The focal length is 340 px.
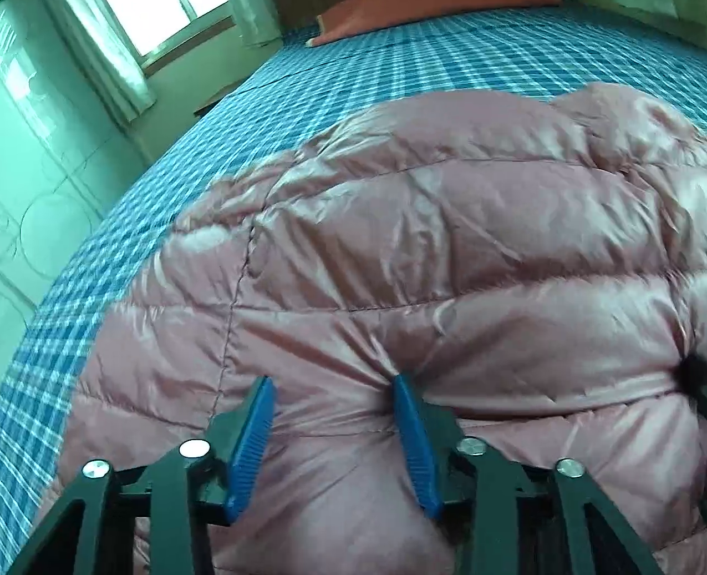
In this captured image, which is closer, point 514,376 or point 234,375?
point 514,376

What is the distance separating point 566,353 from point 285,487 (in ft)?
0.344

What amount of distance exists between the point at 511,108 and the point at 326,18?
154.4 cm

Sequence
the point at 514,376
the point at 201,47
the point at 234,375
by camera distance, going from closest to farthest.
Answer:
the point at 514,376, the point at 234,375, the point at 201,47

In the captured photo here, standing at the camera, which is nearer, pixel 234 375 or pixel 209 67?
pixel 234 375

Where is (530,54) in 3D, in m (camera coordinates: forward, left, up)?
(0.400, -0.288, 0.374)

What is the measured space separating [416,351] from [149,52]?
2.556 meters

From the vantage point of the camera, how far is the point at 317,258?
0.148 metres

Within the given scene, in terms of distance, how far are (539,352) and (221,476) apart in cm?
10.3

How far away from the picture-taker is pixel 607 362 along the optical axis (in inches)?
3.68

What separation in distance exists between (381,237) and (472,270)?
3.9 centimetres

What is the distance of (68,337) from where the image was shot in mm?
262

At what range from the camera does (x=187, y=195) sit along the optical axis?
35.9 centimetres

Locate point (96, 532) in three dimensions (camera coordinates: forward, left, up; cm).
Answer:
(3.9, 5.0, -4.8)

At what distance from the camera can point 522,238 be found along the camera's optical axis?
0.382 ft

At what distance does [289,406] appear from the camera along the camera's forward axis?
0.119 meters

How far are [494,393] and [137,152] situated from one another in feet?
8.557

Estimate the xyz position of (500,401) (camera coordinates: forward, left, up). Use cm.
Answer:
(10.4, -5.0, -3.8)

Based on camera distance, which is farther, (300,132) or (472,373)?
(300,132)

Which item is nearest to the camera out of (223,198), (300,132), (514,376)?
(514,376)

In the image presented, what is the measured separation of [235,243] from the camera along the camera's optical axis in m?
0.176

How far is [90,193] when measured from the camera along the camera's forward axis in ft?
5.218

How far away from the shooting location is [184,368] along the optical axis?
0.135 meters
